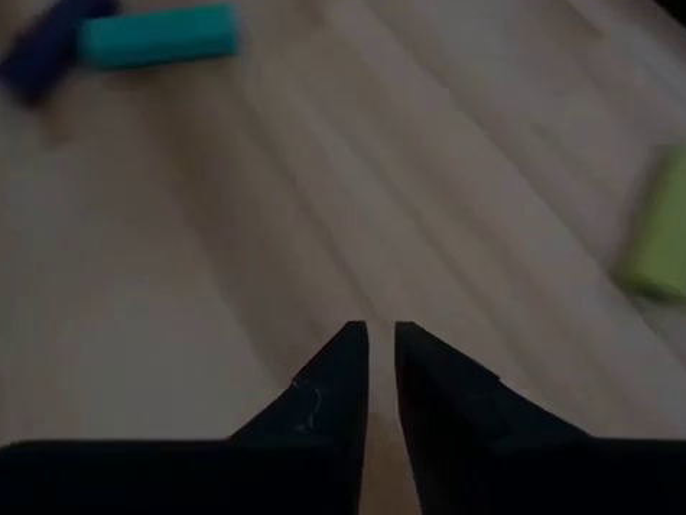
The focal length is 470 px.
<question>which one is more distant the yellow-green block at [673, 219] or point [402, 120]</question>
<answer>point [402, 120]</answer>
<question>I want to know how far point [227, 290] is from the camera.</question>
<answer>8.0 inches</answer>
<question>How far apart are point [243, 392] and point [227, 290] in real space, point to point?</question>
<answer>1.7 inches</answer>
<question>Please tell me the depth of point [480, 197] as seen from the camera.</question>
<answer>8.5 inches</answer>
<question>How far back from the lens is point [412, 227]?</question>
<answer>8.3 inches</answer>
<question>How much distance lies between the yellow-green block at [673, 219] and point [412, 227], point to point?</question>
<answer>4.3 inches</answer>
